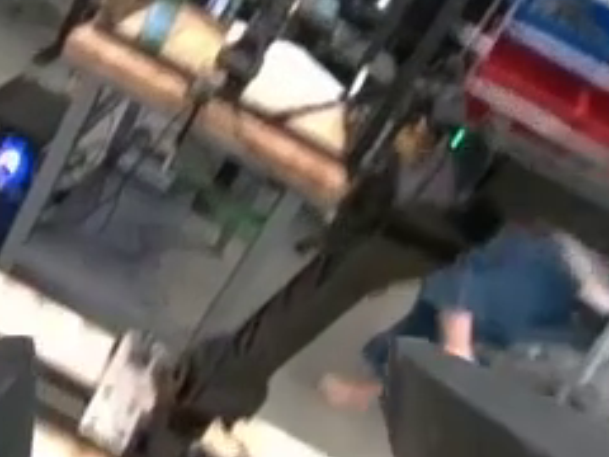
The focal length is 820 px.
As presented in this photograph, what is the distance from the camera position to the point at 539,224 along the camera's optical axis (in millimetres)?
487

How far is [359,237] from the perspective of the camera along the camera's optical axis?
22.74 inches

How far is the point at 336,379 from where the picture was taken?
2946mm

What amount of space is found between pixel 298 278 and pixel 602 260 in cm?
24.2

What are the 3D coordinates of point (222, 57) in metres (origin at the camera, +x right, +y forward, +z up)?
(-0.206, 1.993, 0.415)

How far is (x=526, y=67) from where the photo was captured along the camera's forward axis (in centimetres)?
403.3

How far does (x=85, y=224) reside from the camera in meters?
2.65

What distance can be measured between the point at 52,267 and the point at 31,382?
91.40 inches

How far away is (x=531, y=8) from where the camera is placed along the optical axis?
411.1cm

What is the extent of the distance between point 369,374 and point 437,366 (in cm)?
302.0

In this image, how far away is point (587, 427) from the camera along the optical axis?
8.5cm

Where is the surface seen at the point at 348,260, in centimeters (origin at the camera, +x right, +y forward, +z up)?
(2.7, 58.7, -2.2)

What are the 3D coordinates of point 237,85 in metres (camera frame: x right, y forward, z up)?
(-0.170, 1.995, 0.346)

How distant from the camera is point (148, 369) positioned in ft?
2.88

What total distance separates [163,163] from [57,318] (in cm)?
221.7

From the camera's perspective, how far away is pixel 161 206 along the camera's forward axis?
308.1cm
